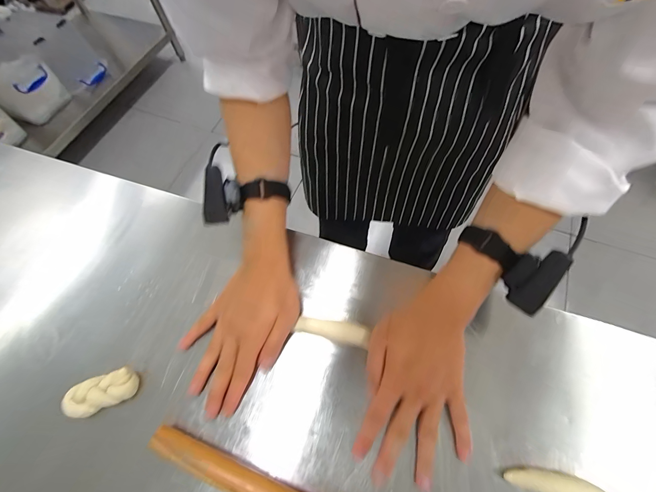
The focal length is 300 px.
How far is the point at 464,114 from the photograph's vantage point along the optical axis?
50.8 centimetres

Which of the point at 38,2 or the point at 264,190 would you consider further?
the point at 38,2

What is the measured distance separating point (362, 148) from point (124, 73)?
1.544 meters

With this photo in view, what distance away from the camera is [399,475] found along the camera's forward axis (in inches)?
12.16

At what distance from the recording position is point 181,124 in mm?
1624

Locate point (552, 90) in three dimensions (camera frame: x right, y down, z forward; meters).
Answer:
(0.211, -0.146, 0.285)

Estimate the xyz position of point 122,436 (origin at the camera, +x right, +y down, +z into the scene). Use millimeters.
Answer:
(-225, 210, 333)

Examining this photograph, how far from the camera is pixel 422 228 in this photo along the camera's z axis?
0.795m

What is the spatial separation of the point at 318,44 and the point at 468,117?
276mm

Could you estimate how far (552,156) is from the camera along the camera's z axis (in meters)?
0.275

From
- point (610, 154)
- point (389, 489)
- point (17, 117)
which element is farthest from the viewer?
point (17, 117)

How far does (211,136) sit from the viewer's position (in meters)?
1.582

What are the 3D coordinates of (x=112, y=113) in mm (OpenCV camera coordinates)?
(-1025, -634, 1445)

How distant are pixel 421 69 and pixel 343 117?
151 mm

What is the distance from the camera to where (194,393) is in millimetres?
348

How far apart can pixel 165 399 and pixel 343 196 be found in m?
0.533

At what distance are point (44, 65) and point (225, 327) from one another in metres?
1.408

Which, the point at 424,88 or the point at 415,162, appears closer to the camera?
the point at 424,88

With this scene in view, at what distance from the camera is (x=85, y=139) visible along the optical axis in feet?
4.439

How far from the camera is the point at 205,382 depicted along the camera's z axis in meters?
0.351

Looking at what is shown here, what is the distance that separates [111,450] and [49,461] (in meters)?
0.058

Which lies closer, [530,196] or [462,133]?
[530,196]

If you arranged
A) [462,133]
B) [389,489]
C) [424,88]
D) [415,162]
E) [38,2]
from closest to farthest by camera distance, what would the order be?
1. [389,489]
2. [424,88]
3. [462,133]
4. [415,162]
5. [38,2]
